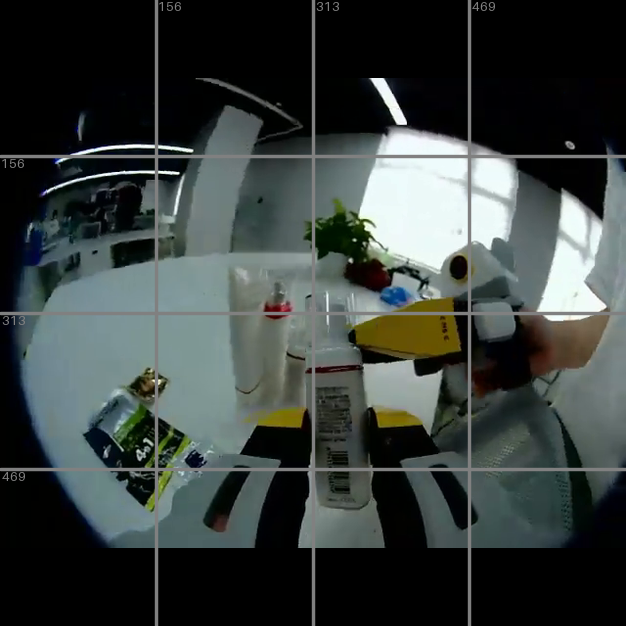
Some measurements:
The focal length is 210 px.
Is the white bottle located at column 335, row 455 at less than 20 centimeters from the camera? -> Yes
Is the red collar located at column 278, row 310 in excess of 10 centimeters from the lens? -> Yes
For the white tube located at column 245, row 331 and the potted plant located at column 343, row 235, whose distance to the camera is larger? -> The potted plant is further.
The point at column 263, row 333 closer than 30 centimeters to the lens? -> Yes
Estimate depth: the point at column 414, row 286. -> About 78 centimeters.
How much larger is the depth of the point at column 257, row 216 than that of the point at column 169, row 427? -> Something like 258 centimeters.
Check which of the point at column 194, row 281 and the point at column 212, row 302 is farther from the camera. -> The point at column 194, row 281.
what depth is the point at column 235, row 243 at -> Close to 300 centimeters.
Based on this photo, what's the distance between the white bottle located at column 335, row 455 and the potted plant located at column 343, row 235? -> Approximately 97 centimeters.
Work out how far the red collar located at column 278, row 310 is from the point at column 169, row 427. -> Roughly 21 centimeters.
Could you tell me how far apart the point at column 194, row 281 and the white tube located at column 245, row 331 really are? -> Roughly 56 centimeters in a straight line.
